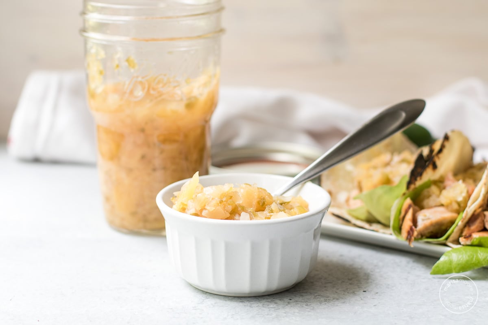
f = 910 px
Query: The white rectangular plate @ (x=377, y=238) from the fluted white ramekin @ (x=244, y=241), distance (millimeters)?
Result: The distance is about 103 millimeters.
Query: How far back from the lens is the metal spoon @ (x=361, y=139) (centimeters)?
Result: Around 49.7 centimeters.
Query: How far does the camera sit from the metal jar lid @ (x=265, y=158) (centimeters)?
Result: That's 66.7 centimeters.
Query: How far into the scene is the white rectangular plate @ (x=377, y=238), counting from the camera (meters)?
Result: It's about 0.504 meters away.
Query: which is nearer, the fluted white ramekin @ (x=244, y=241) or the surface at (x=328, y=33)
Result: The fluted white ramekin @ (x=244, y=241), by the look of it.
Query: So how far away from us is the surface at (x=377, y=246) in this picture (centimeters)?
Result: 51.8 centimeters.
